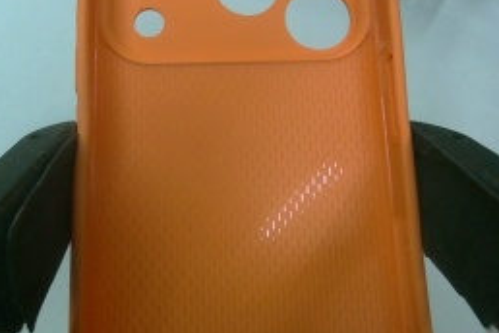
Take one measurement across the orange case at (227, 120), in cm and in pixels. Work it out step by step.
Physical span ≈ 6.8 cm
Edge pixels: (80, 120), (407, 120)
Apparent span = 407 − 80 = 327 px
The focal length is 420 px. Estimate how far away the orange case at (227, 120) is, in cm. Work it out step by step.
Distance = focal length × physical span ÷ apparent span = 420 × 6.8 ÷ 327 = 8.7 cm
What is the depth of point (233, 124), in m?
0.09
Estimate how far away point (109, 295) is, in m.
0.09
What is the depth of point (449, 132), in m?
0.08
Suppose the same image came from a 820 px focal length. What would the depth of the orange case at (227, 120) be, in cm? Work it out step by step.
Distance = focal length × physical span ÷ apparent span = 820 × 6.8 ÷ 327 = 17.1 cm
